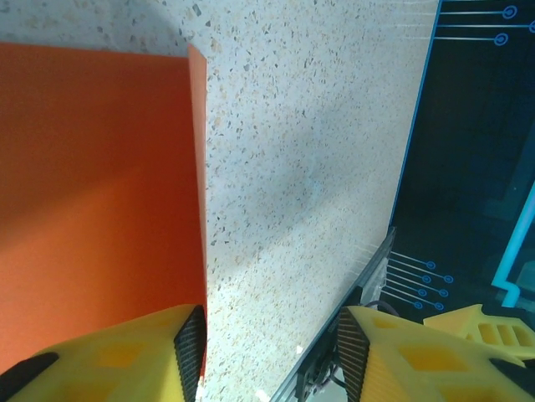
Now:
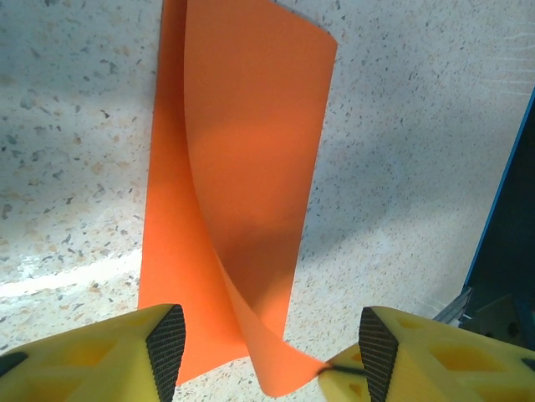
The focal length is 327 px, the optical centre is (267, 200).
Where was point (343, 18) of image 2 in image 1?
[207, 24]
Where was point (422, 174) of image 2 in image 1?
[334, 154]
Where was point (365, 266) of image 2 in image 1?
[290, 261]
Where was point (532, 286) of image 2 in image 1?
[442, 218]
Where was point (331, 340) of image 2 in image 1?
[268, 337]
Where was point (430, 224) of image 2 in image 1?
[349, 194]
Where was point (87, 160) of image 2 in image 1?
out of view
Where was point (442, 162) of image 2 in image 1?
[353, 135]
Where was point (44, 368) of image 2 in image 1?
on the gripper
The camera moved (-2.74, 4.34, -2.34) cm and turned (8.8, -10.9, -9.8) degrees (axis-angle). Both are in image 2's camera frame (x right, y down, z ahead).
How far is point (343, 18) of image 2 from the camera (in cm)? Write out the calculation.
Same point in image 1: (207, 24)
Lens distortion: small
With the camera's turn undone = (207, 24) rotated by (-8.8, 10.9, 9.8) degrees = (296, 83)
Disparity in y = 83 - 18 = 65 px
Pixels from centre = 83 - 200 = -117 px
Depth = (focal length · move down - pixels from centre · move ahead) / disparity = (327 · 4.34 - (-117) · (-2.34)) / 65 = (1419.18 - 273.78) / 65 = 1145.4 / 65 = 17.6 cm
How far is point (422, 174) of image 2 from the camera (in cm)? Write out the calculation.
Same point in image 1: (334, 154)
Lens distortion: small
With the camera's turn undone = (334, 154) rotated by (-8.8, 10.9, 9.8) degrees = (404, 221)
Disparity in y = 221 - 174 = 47 px
Pixels from centre = 221 - 200 = 21 px
Depth = (focal length · move down - pixels from centre · move ahead) / disparity = (327 · 4.34 - 21 · (-2.34)) / 47 = (1419.18 - (-49.14)) / 47 = 1468.32 / 47 = 31.2 cm
